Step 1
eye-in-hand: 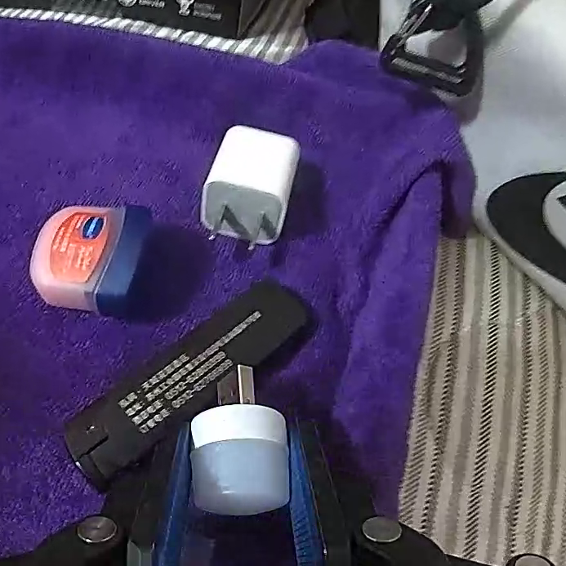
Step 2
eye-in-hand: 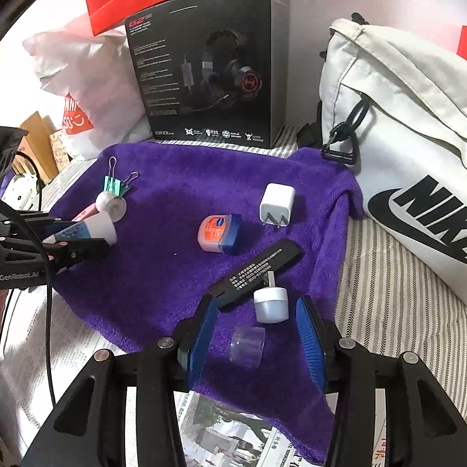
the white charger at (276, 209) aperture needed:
2.8 cm
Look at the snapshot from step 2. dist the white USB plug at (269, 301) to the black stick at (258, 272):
2.9 cm
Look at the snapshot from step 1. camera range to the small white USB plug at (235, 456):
10.5 cm
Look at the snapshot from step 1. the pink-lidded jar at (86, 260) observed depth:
14.0 cm
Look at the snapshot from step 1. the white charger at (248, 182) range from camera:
15.4 cm
